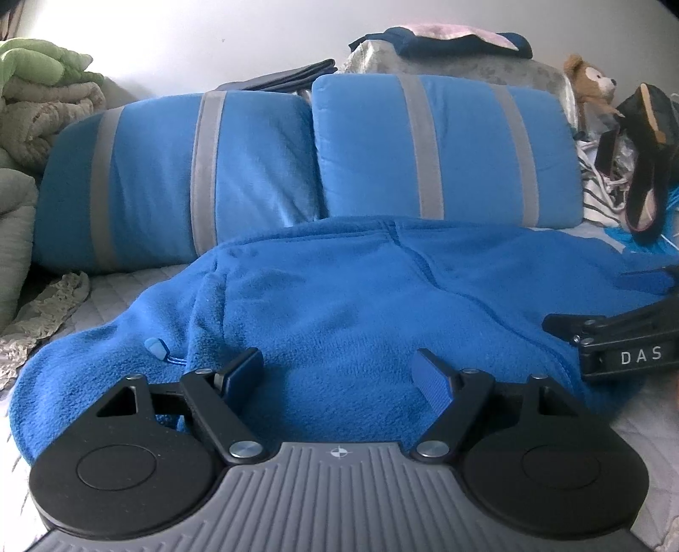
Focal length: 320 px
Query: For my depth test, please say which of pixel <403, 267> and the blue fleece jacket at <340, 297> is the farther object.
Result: pixel <403, 267>
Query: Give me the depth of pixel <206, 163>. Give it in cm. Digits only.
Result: 45.2
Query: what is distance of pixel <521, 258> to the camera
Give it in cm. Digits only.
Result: 27.9
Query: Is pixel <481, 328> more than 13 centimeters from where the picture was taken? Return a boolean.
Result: true
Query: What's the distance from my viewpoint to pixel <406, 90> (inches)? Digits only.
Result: 19.5
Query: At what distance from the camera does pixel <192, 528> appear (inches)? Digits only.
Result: 1.4
